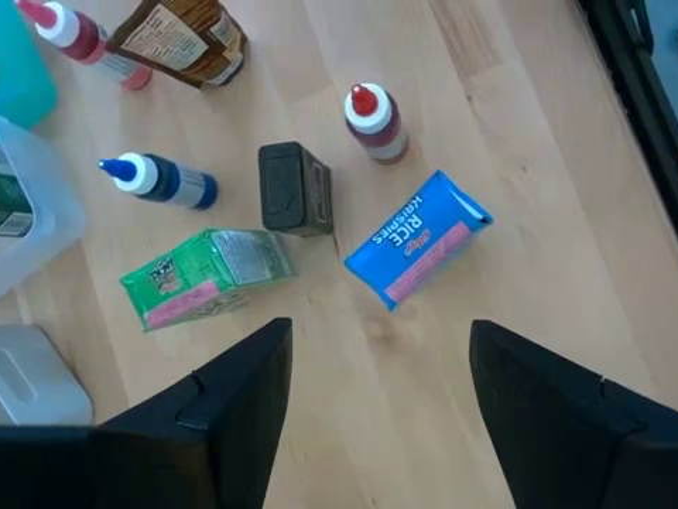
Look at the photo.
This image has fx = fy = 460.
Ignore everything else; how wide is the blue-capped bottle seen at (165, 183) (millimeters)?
Around 32 millimetres, I'd say.
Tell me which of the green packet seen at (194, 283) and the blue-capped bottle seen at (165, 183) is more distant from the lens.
Farther: the blue-capped bottle
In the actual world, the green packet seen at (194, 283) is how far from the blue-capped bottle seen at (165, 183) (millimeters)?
roughly 104 millimetres
